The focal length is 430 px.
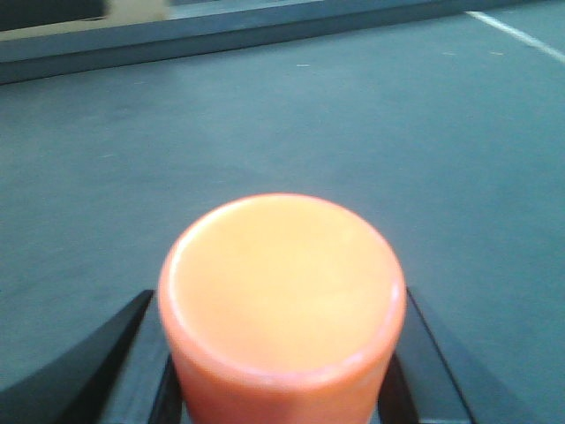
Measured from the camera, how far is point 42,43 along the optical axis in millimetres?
731

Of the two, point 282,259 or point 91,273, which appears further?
point 91,273

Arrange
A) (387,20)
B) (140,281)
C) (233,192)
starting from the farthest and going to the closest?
1. (387,20)
2. (233,192)
3. (140,281)

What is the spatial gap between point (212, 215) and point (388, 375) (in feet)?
0.162

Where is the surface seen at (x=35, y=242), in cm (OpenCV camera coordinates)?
(-28.0, 5.7, 52.4)

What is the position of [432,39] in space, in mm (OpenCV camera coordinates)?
(335, -325, 926)

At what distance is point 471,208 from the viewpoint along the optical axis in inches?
22.02

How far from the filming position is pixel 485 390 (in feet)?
0.250

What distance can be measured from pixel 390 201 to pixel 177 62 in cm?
52.0

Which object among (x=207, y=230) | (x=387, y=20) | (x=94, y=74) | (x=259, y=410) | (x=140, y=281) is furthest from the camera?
(x=387, y=20)

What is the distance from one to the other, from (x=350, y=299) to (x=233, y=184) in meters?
0.523

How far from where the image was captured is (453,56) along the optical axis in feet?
2.846

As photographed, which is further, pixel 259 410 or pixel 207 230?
pixel 207 230

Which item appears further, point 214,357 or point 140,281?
point 140,281

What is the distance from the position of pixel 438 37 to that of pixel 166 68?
0.568 meters

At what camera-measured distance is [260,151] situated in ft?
2.143

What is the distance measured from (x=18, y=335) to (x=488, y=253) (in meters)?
0.507

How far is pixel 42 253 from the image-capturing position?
0.512m

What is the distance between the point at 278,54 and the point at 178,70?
202 millimetres

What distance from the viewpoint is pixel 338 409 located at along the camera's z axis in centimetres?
7.6

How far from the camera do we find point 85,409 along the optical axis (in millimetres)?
73

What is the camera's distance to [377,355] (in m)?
0.075

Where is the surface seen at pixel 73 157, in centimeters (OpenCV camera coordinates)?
(-29.0, -5.3, 64.4)
